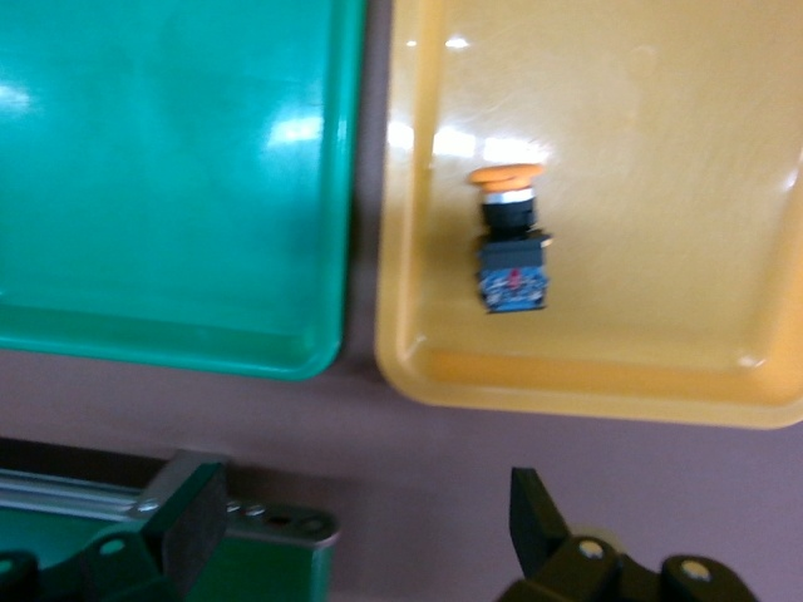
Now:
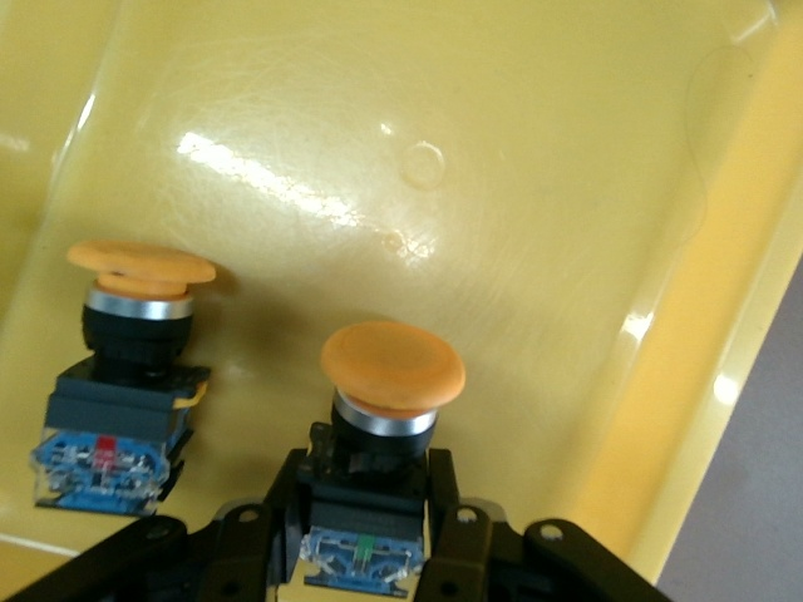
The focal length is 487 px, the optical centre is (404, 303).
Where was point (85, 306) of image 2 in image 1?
[483, 204]
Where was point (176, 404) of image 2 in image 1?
[542, 244]
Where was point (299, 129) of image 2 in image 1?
[558, 68]
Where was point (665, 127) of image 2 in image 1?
out of view
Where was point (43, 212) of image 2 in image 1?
[433, 167]
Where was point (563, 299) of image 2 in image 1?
[760, 116]
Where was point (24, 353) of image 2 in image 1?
[440, 247]
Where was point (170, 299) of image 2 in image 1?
[526, 187]
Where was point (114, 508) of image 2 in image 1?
[525, 306]
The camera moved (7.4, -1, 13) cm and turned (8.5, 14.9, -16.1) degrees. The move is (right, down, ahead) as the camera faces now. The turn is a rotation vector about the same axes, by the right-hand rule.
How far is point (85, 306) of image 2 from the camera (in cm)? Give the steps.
Same point in image 1: (483, 204)
Lens distortion: small
With the camera's turn undone = (483, 204) rotated by (-8.5, -14.9, 16.1) degrees = (370, 285)
Parallax in x = 370 - 85 = 285 px
Pixels from centre = 370 - 404 = -34 px
Depth = (focal length * move right - pixels from centre * move ahead) / parallax = (487 * 7.4 - (-34) * 13) / 285 = (3603.8 - (-442)) / 285 = 4045.8 / 285 = 14.2 cm
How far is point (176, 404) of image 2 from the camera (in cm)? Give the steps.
Same point in image 1: (542, 244)
Lens distortion: small
With the camera's turn undone = (542, 244) rotated by (-8.5, -14.9, 16.1) degrees = (413, 338)
Parallax in x = 413 - 176 = 237 px
Pixels from centre = 413 - 404 = 9 px
Depth = (focal length * move right - pixels from centre * move ahead) / parallax = (487 * 7.4 - 9 * 13) / 237 = (3603.8 - 117) / 237 = 3486.8 / 237 = 14.7 cm
